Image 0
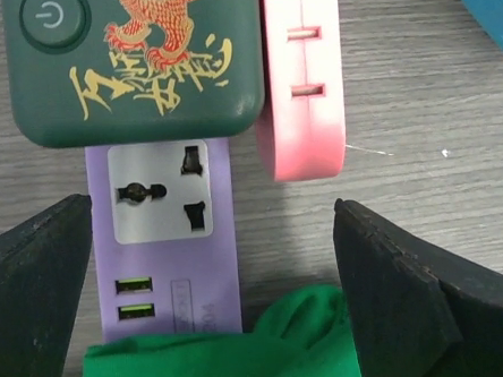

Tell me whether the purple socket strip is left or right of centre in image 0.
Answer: left
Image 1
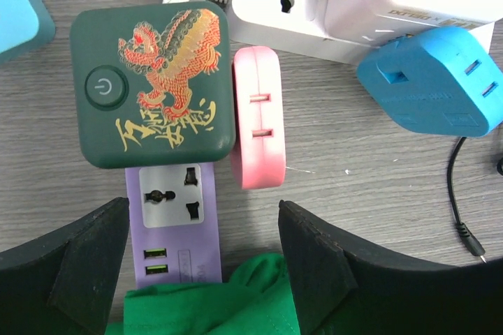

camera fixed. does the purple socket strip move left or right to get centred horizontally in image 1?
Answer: right
